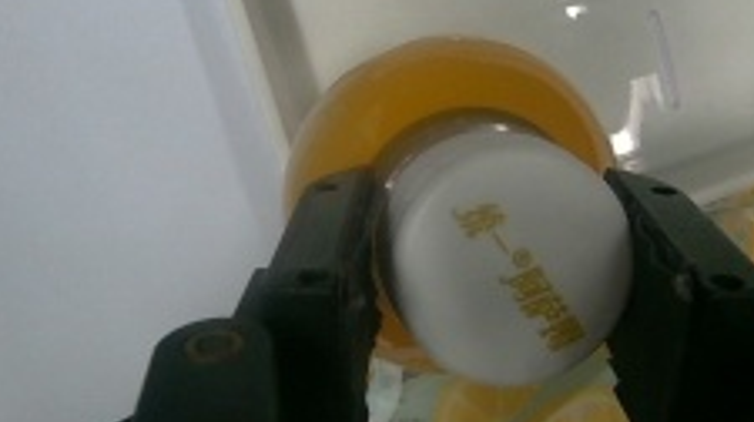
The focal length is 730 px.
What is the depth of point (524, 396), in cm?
19.0
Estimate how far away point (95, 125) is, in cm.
23.6
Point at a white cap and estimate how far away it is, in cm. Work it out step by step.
Pixel: (507, 222)
Edge pixels: (507, 132), (507, 383)
Span in pixels = 383 - 132 = 251 px
True span ≈ 3.2 cm
Depth = focal length × true span / span in pixels = 730 × 3.2 / 251 = 9.3 cm
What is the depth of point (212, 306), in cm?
24.8
